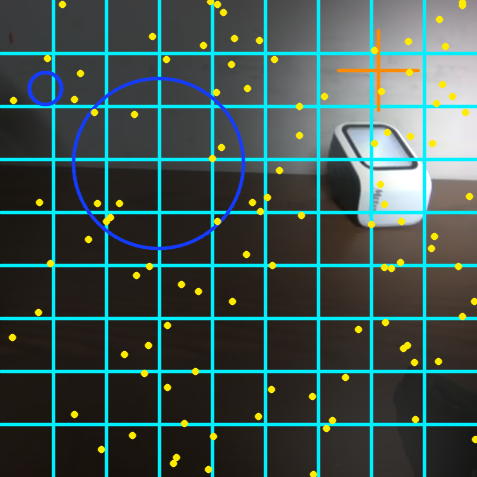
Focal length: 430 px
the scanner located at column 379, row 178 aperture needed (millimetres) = 119
